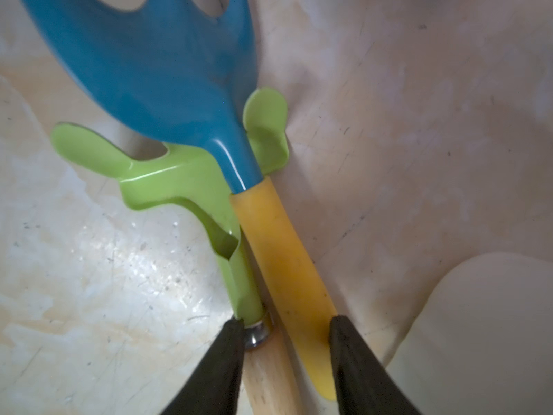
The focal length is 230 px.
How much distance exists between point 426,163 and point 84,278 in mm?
171

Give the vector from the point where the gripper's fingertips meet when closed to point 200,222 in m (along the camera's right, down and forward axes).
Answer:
(-0.039, -0.043, 0.013)

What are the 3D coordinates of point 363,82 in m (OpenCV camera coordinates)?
(0.041, -0.054, 0.106)

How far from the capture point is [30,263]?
4.09 inches

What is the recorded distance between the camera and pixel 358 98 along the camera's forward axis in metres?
0.107

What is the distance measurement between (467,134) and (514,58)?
41mm

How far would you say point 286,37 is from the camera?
99mm

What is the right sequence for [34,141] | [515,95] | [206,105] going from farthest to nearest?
[515,95], [34,141], [206,105]

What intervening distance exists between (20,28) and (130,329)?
122mm

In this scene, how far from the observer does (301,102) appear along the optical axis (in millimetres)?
105

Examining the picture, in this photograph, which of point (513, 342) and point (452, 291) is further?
point (452, 291)

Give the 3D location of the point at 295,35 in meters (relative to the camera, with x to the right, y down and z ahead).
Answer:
(0.009, -0.070, 0.100)

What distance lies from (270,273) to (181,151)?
0.059 m

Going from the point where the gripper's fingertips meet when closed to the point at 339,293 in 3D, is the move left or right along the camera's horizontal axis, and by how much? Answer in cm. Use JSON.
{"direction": "right", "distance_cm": 3.0}

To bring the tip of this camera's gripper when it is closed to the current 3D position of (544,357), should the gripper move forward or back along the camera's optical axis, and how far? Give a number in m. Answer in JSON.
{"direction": "back", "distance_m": 0.026}

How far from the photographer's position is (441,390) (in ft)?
0.305

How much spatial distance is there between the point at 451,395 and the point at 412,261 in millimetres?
55

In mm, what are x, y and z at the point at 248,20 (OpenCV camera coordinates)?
(-11, -69, 91)

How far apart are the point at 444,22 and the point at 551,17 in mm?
60

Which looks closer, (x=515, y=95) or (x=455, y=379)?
(x=455, y=379)

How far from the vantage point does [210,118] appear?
0.250ft

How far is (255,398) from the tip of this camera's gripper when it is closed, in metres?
0.032

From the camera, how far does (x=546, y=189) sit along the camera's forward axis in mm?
128

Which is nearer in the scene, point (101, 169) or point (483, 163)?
point (101, 169)

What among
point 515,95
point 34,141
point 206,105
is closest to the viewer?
point 206,105

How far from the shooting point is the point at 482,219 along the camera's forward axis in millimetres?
126

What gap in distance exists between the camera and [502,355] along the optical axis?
3.12 inches
